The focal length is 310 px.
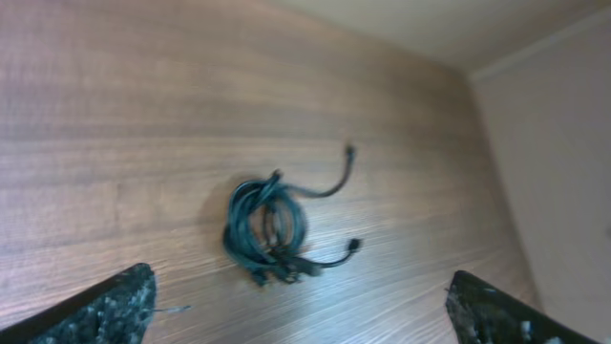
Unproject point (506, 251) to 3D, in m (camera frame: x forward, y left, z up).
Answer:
(0.776, -0.506, -0.199)

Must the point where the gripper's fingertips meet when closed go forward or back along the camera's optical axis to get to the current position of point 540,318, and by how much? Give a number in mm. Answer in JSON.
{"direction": "back", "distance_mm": 31}

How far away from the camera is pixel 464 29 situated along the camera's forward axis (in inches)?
27.12

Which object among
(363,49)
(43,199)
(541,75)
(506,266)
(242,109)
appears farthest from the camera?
(541,75)

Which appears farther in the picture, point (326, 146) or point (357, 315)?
point (326, 146)

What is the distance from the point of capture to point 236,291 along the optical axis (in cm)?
33.6

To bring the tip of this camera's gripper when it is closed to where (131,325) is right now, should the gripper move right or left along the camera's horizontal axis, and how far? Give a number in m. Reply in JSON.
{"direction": "left", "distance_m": 0.046}

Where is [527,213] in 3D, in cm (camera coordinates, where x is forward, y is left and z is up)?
(84.0, -60.6, -11.1)

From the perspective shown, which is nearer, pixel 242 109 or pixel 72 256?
pixel 72 256

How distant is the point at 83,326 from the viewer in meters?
0.07

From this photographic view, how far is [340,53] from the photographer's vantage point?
568 mm

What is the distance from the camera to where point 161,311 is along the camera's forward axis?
289mm

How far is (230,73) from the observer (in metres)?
0.41

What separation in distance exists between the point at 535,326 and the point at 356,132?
0.49m

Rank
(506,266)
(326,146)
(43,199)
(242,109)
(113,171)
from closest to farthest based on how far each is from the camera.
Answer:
(43,199)
(113,171)
(242,109)
(326,146)
(506,266)

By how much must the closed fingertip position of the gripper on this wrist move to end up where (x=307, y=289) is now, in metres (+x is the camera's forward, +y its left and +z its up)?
(0.297, -0.003, -0.113)

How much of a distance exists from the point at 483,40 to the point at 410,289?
24.74 inches

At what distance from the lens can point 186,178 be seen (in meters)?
0.34

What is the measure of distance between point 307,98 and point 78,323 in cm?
44.9

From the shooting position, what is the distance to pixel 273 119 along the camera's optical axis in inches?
17.00

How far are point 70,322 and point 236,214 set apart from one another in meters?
0.27

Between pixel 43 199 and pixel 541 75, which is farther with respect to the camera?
pixel 541 75

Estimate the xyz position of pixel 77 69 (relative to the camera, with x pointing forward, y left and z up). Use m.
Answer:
(0.300, 0.224, 0.101)

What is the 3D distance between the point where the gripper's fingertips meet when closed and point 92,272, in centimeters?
25.5

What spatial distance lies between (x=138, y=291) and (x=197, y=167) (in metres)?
0.28

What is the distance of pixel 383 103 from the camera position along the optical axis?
61.1cm

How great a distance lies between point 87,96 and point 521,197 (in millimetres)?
991
